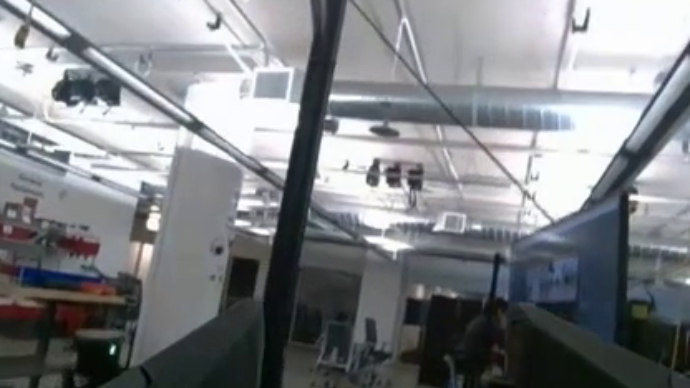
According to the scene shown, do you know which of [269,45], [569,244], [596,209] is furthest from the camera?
[269,45]

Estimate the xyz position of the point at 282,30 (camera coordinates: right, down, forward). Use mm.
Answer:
(-451, -1171, 3960)

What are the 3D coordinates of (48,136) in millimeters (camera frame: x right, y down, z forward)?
(-2741, -525, 4955)

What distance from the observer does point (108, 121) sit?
4.907 meters

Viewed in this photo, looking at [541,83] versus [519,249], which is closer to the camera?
[519,249]

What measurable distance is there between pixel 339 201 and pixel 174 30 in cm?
208.2

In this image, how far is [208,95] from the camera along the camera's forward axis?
4672 millimetres

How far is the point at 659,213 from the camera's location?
446.2 cm

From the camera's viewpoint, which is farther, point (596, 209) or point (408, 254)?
point (408, 254)

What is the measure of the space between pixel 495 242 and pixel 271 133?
2.303 metres

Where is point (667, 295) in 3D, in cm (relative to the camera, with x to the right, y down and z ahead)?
(262.2, 83.3, 435.0)

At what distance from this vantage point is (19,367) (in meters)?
3.493

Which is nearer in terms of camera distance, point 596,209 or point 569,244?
point 596,209

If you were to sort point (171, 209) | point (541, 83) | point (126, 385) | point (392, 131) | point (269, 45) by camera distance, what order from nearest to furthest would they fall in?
point (126, 385) < point (541, 83) < point (269, 45) < point (171, 209) < point (392, 131)

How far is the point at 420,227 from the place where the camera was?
5.110m

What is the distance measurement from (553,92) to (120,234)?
3.897 meters

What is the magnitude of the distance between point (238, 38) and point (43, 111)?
2150mm

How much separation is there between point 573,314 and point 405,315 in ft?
12.594

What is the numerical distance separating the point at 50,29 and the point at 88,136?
5.575 ft

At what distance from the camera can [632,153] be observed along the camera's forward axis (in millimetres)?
3196

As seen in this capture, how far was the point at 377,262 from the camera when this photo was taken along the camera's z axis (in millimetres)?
5117

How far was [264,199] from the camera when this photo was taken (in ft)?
16.717

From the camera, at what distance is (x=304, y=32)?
12.859ft
